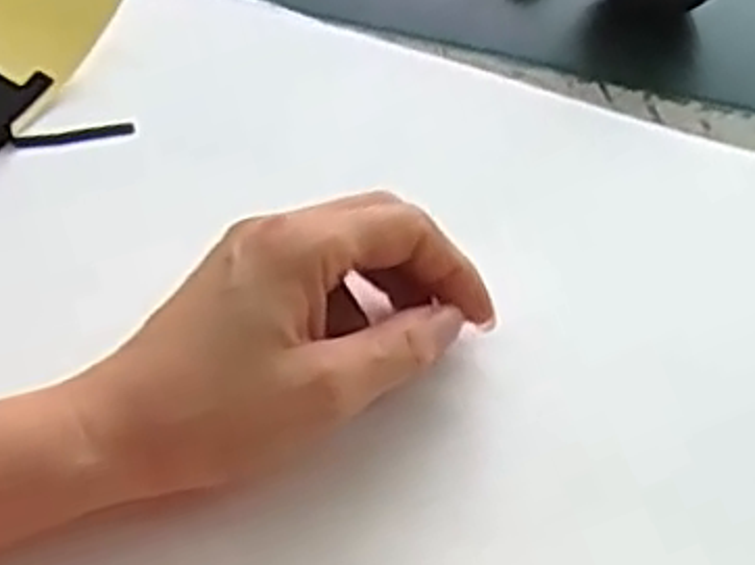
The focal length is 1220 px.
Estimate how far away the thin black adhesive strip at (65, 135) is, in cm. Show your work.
Endpoints: (10, 144), (135, 129)
Actual span ≈ 5.1 cm
Span in pixels = √((135 − 10)² + (144 − 129)²) = 126 px
Distance = focal length × actual span ÷ span in pixels = 1220 × 5.1 ÷ 126 = 49.4 cm
